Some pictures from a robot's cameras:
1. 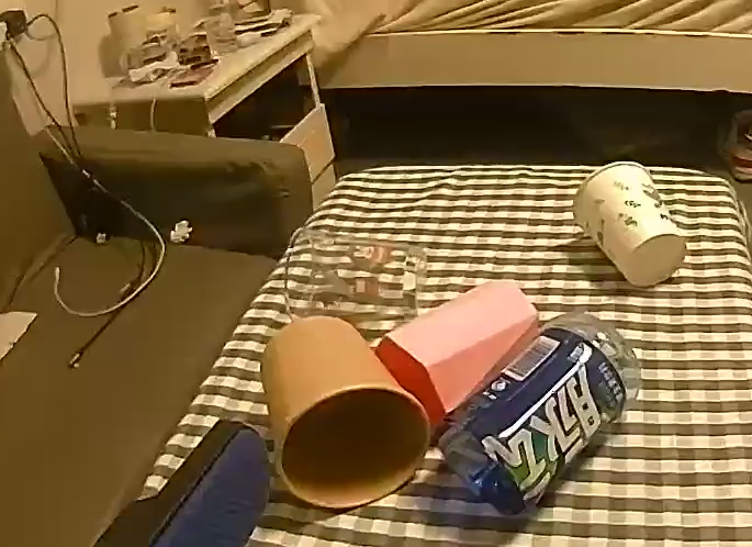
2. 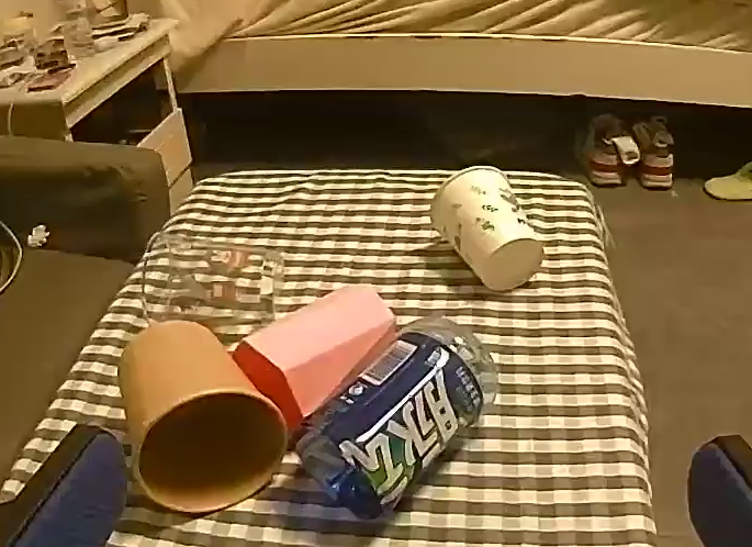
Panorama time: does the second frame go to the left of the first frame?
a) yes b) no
b
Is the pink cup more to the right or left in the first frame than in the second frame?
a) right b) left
a
